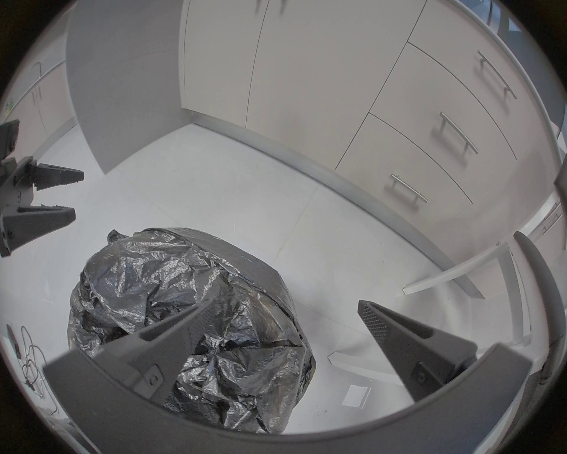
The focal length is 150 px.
- From where this photo was taken, how far away is the point at <370, 280>? Roughly is fine.
- 440 mm.
- Depth estimate for the point at <375, 354>, please. Roughly is fine.
- 316 mm.
- How far away does the point at <145, 190> sit from the point where this was shot? Roughly is fine.
- 405 mm.
- Compute the depth of the point at <315, 208> in camera coordinates. Roughly is fine.
- 538 mm.
- How far away from the viewer does the point at <246, 217> sit? Roughly is fine.
- 451 mm.
- What's the z-distance of the point at <228, 184> from the camera? Roughly is fine.
- 499 mm.
- If I drew a straight line from the point at <370, 280> to the point at <315, 208>, how long would it be? Roughly is fine.
- 306 mm.
- Tell me the distance from the camera to the point at <281, 232>. Roughly is fine.
- 453 mm.
